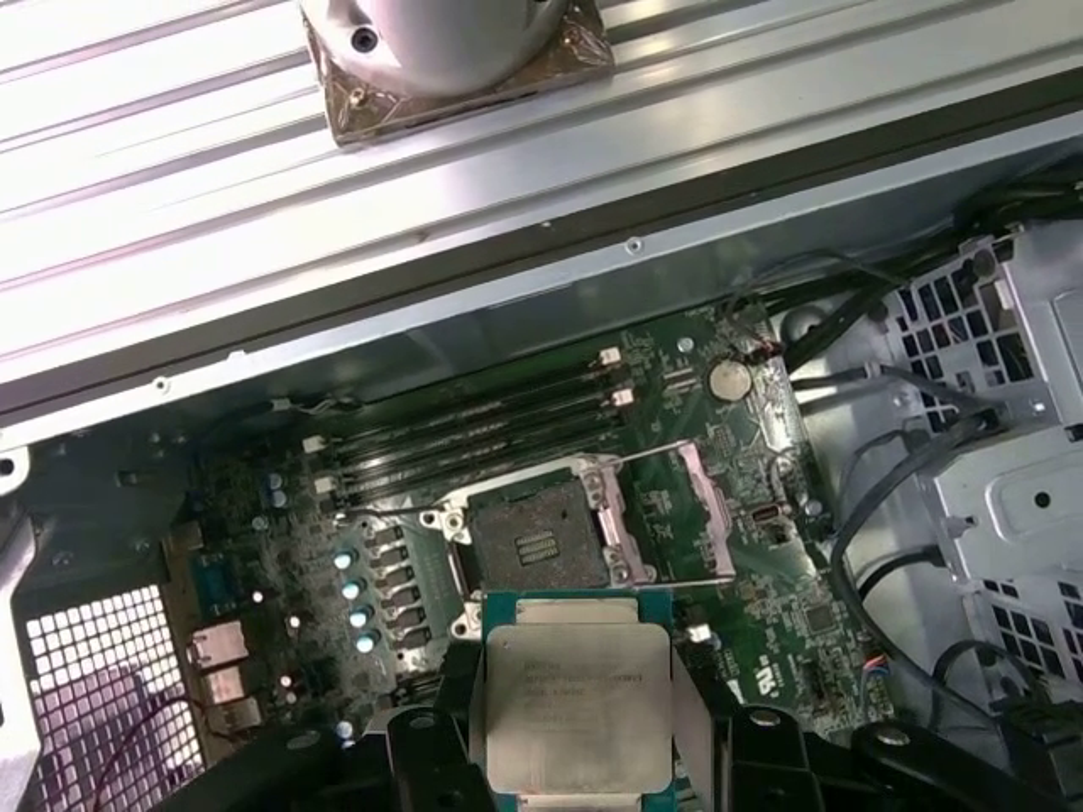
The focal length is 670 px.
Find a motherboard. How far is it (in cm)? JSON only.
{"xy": [637, 457], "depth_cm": 33.0}
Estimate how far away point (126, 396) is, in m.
0.188
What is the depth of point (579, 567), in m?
0.324
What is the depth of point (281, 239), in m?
0.367
